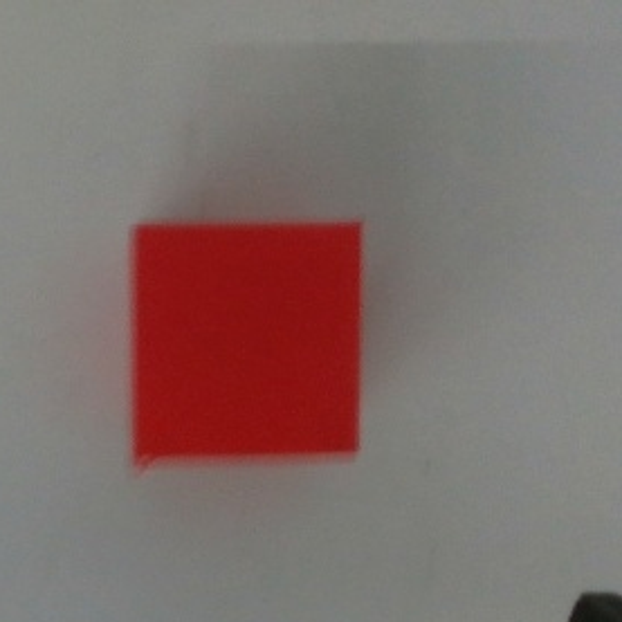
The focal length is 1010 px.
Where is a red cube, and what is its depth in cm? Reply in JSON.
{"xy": [248, 288], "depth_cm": 21.4}
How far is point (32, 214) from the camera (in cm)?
26.0
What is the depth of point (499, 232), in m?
0.268
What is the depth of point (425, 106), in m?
0.264
